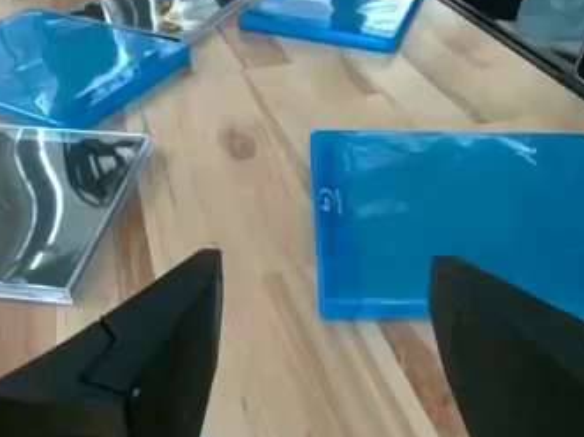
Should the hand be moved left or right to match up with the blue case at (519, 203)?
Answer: Right.
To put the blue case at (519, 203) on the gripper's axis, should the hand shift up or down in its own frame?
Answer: Down.
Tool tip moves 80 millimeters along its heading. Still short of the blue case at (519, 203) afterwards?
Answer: Yes.
